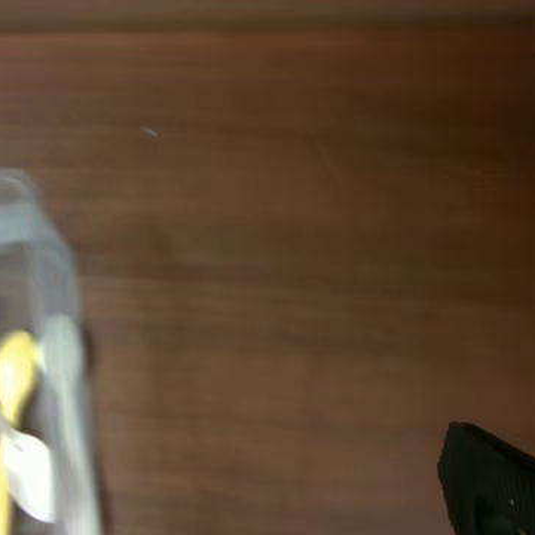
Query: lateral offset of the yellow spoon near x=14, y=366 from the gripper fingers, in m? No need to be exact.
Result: Left 0.14m.
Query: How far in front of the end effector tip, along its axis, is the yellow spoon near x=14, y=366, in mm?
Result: About 216mm.
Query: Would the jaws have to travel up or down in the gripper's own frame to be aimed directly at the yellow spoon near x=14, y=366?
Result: Down.
